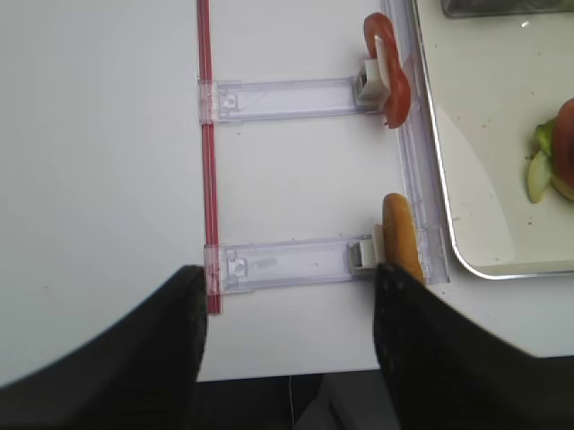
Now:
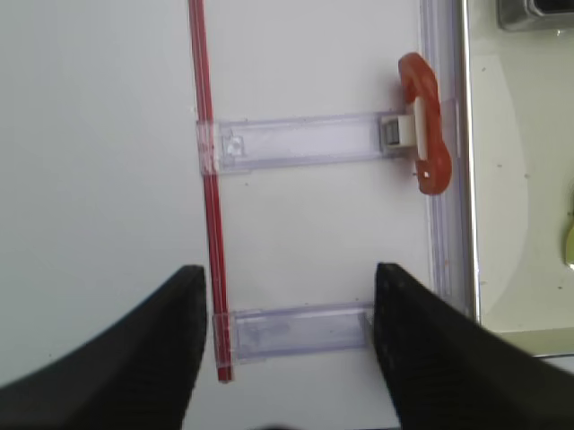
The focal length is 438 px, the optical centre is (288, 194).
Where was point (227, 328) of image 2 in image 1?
[217, 258]
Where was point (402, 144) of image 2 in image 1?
[369, 81]
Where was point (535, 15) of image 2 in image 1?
out of view
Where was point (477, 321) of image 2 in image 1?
[453, 244]
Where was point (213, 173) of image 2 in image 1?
[210, 122]
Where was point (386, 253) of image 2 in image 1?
[364, 191]
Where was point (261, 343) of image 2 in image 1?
[250, 276]
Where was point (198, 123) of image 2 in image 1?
[199, 82]
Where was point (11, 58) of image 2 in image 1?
[54, 36]
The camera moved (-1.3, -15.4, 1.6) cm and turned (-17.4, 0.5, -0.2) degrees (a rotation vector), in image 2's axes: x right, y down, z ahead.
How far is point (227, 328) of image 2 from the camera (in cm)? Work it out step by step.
Same point in image 1: (217, 258)
Lens distortion: small
Without the rotation = (217, 258) rotated by (17.4, -0.5, 0.2) degrees = (213, 124)
Parallax in y = 124 − 328 = -204 px
Pixels from centre = 124 − 194 = -70 px
Depth = (focal length × move down − pixels from centre × move ahead) ÷ parallax = (438 × (-15.4) − (-70) × 1.6) ÷ (-204) = (-6745.2 − (-112)) ÷ (-204) = -6633.2 ÷ (-204) = 32.5 cm
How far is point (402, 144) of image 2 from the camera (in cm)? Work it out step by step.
Same point in image 1: (369, 81)
Lens distortion: small
Without the rotation = (369, 81) rotated by (17.4, -0.5, 0.2) degrees = (377, -78)
Parallax in y = -78 − 144 = -222 px
Pixels from centre = -78 − 194 = -272 px
Depth = (focal length × move down − pixels from centre × move ahead) ÷ parallax = (438 × (-15.4) − (-272) × 1.6) ÷ (-222) = (-6745.2 − (-435.2)) ÷ (-222) = -6310 ÷ (-222) = 28.4 cm
